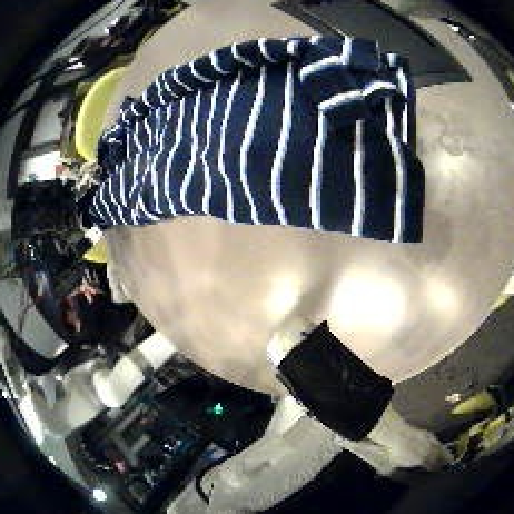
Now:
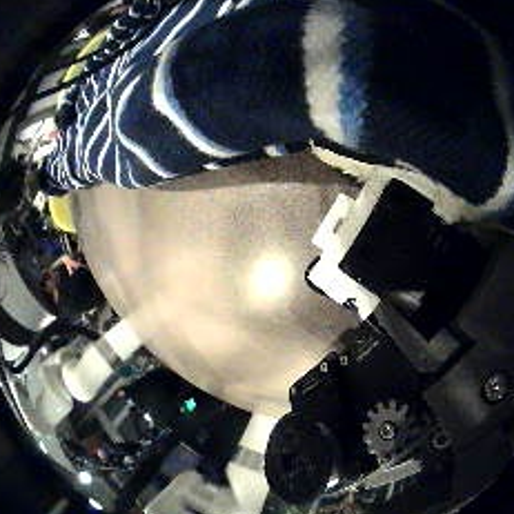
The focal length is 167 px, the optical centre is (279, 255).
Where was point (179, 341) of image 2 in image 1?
[222, 324]
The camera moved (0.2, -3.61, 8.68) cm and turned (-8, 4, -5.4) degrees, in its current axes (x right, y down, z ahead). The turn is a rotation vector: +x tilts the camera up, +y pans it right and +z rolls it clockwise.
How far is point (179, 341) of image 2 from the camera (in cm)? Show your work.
Match in image 1: (222, 324)
Lens distortion: too large to triangulate
Depth ≈ 16.4 cm
